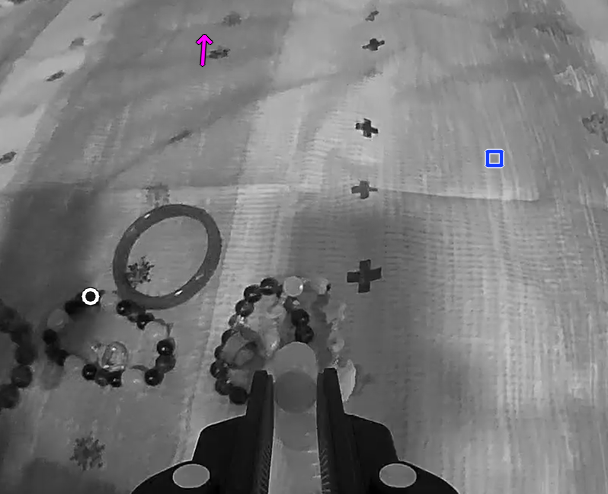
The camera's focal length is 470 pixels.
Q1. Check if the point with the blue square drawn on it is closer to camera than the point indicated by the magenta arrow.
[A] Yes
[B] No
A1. [A]

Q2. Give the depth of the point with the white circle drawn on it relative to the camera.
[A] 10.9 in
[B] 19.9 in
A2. [A]

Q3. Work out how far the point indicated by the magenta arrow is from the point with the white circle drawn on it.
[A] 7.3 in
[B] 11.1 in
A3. [B]

